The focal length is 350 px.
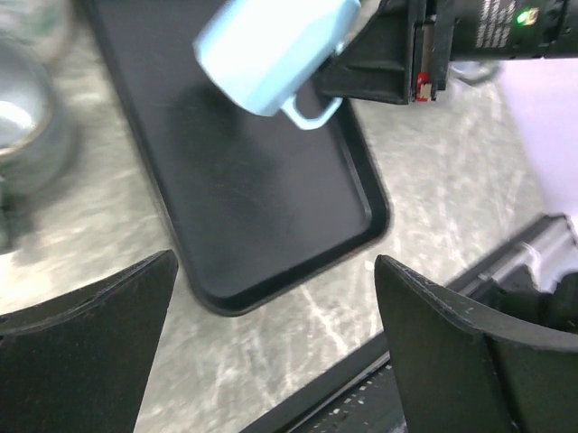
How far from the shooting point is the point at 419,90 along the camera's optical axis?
0.241 metres

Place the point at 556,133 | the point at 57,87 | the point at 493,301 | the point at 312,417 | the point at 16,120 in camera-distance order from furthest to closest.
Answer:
the point at 556,133
the point at 493,301
the point at 312,417
the point at 57,87
the point at 16,120

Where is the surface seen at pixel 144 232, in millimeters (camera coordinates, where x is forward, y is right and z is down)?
(292, -119, 11)

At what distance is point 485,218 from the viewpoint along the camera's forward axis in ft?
1.734

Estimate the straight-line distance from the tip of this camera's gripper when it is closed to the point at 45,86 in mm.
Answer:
167

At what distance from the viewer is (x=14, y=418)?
0.064m

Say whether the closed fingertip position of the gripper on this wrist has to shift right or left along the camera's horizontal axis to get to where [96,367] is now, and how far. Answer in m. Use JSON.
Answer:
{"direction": "left", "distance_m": 0.041}

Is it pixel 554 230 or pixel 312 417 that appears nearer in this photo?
pixel 312 417

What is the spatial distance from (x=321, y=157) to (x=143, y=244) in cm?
20.7

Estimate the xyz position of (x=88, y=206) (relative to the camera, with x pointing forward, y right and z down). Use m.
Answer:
(0.274, -0.156, -0.010)

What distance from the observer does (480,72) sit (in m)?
0.437

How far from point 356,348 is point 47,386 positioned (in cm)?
34.7

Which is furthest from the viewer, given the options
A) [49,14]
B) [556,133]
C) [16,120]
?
[556,133]

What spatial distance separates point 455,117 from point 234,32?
410 mm

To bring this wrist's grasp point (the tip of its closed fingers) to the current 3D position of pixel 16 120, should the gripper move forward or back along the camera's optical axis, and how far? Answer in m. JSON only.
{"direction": "forward", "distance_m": 0.040}

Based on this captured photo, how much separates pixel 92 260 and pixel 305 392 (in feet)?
0.748

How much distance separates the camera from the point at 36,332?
0.066 meters

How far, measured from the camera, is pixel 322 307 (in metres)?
0.364

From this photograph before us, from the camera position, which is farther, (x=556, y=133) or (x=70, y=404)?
(x=556, y=133)

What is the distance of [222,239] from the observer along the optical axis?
323 mm

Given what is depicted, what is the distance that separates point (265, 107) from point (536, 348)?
262 mm

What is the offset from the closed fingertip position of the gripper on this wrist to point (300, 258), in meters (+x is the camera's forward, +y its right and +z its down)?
(0.209, 0.019, 0.022)

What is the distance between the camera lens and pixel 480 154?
0.549 meters

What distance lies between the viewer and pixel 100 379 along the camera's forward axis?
0.088 m

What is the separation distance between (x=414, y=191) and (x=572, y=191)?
0.387 meters

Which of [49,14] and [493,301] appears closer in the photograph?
[49,14]

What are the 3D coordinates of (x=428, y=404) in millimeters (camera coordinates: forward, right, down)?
(97, 39, 51)
